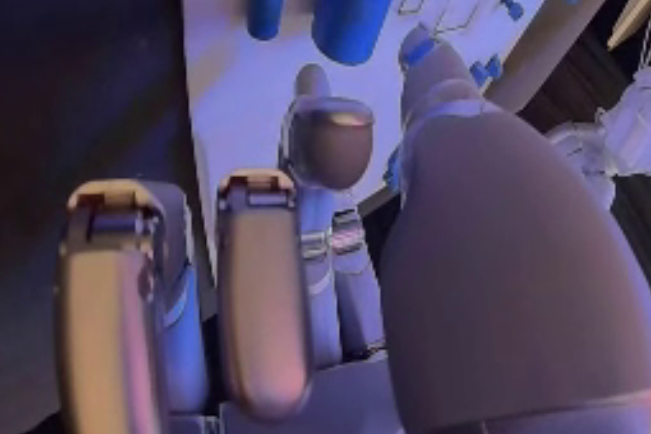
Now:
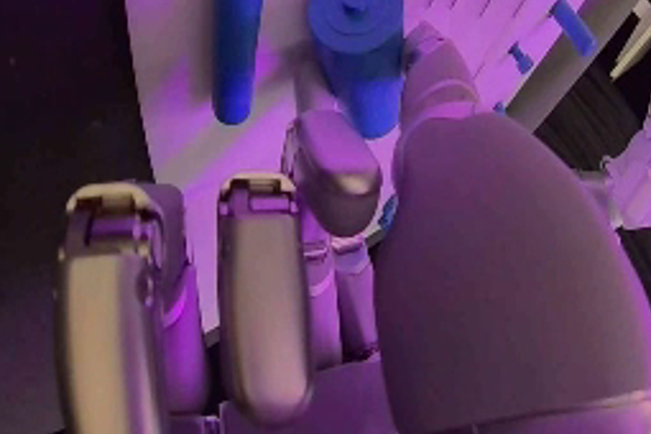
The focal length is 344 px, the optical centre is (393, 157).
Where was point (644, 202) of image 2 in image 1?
[635, 146]
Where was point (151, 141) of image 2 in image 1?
[189, 59]
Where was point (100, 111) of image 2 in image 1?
[149, 27]
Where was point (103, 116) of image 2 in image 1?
[151, 32]
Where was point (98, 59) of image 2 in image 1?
out of view
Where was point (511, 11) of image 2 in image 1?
out of view
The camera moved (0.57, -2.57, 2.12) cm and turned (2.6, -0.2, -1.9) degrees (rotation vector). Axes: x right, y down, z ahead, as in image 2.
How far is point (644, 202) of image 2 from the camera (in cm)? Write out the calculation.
Match in image 1: (635, 146)
Lens distortion: too large to triangulate
Depth by eye ≈ 33.1 cm
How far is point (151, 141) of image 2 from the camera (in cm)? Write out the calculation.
Match in image 1: (189, 59)
Lens distortion: too large to triangulate
Depth by eye ≈ 10.8 cm
